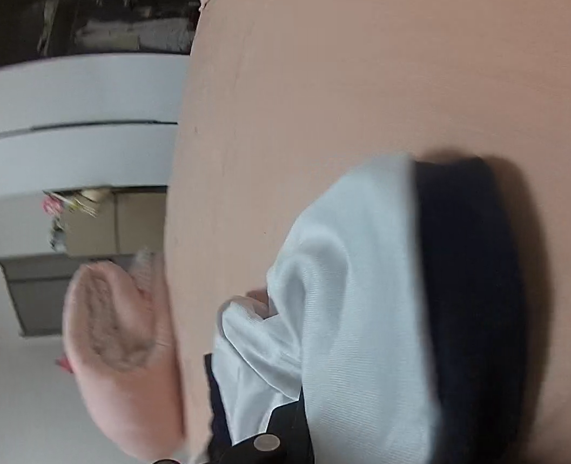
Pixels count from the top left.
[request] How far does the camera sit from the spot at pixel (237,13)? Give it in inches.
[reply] 10.9 in
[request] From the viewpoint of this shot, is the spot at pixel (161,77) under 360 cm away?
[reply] yes
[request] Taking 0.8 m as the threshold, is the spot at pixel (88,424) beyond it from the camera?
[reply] yes
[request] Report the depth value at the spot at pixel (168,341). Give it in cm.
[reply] 101.5 cm
